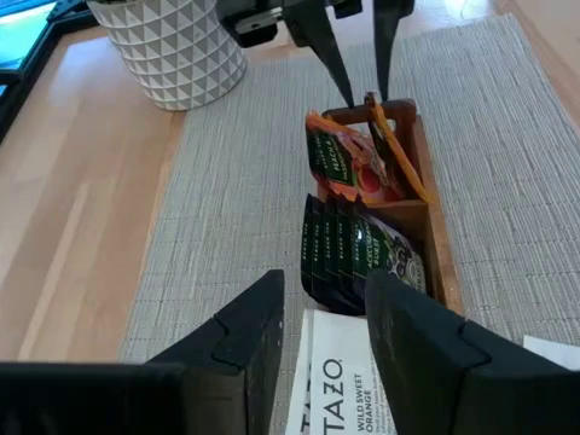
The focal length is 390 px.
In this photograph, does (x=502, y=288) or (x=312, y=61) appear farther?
(x=312, y=61)

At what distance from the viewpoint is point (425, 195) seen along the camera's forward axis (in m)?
0.258

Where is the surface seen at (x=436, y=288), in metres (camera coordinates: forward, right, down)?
(0.232, 0.087, 0.042)

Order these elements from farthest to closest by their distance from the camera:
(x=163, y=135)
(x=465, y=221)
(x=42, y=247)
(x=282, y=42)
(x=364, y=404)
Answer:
(x=282, y=42) → (x=163, y=135) → (x=42, y=247) → (x=465, y=221) → (x=364, y=404)

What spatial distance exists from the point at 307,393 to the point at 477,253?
6.51 inches

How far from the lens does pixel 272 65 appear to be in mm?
469

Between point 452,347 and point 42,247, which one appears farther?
point 42,247

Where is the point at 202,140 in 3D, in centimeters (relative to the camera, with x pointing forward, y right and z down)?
(41.3, -9.3, -8.1)

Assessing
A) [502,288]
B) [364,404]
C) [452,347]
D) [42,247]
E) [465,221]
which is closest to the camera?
[452,347]

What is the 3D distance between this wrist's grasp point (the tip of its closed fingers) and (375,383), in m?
0.106

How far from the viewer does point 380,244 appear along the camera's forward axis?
232mm

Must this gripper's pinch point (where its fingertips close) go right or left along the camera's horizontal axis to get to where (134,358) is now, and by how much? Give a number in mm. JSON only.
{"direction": "left", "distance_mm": 122}

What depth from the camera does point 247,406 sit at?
0.066 meters

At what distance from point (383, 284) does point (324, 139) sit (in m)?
0.188

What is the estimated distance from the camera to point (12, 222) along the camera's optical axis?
397 millimetres

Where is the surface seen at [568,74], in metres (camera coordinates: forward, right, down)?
(0.363, 0.257, -0.132)

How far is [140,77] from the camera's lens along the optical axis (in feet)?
1.403

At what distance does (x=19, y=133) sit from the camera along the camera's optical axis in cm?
49.8

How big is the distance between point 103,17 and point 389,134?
0.986 ft

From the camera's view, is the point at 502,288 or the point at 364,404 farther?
the point at 502,288

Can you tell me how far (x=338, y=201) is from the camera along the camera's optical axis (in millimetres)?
245

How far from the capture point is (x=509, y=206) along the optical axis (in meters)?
0.294

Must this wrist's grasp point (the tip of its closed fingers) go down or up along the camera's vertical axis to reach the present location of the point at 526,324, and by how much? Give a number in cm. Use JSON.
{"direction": "down", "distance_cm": 4.6}

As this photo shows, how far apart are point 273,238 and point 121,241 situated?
143mm

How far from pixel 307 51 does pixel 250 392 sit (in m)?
0.468

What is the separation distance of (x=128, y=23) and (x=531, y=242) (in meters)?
0.390

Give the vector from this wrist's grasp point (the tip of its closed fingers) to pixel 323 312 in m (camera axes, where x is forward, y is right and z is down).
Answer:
(0.097, 0.009, 0.030)
